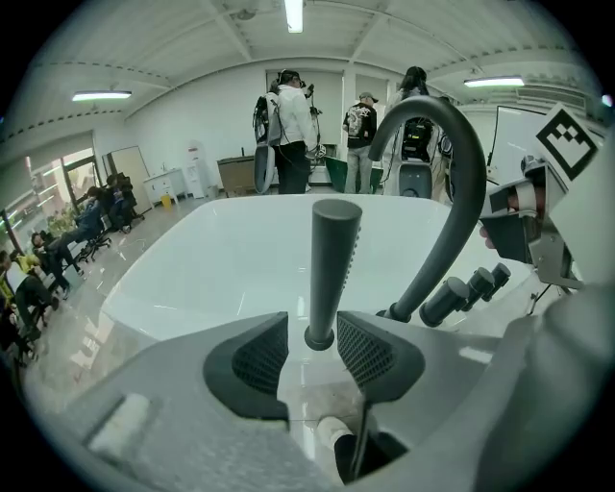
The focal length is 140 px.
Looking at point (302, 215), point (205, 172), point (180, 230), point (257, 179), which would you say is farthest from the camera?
point (205, 172)

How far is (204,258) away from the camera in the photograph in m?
0.57

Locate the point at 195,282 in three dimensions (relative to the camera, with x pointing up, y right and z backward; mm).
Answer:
(-166, -479, -496)

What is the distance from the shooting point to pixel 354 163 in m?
1.98

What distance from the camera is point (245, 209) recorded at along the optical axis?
0.72 m

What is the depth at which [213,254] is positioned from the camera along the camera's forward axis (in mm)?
636

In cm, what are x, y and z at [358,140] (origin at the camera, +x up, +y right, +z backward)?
(144.1, 66.3, -175.0)

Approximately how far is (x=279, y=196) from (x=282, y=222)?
5.42 inches

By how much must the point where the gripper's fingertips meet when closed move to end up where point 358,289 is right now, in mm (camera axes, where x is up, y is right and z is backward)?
(-213, 260, -675)

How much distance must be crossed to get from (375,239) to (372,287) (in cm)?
28.9

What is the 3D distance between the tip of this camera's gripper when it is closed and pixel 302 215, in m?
0.69

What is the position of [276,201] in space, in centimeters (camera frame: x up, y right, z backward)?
(21.8, -18.5, -73.2)

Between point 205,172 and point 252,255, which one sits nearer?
point 252,255

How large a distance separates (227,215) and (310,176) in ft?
8.81

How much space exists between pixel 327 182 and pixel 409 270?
2768mm

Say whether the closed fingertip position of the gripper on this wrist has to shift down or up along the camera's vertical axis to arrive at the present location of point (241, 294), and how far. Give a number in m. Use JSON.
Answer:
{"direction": "down", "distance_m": 0.212}

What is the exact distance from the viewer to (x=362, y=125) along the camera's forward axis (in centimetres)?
160.3

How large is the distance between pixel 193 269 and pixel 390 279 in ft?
3.38

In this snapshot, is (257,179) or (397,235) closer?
(397,235)

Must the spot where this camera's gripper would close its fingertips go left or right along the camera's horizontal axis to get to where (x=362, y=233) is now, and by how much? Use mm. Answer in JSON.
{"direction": "right", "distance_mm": 294}

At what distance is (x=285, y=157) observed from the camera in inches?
44.36

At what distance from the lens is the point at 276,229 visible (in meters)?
0.77

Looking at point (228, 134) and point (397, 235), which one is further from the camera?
point (228, 134)

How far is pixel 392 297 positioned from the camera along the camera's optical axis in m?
0.72

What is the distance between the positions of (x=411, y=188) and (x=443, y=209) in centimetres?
34.6

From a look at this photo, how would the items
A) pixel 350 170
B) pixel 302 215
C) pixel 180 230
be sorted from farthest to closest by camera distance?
pixel 350 170 > pixel 302 215 > pixel 180 230

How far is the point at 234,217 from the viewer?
2.387ft
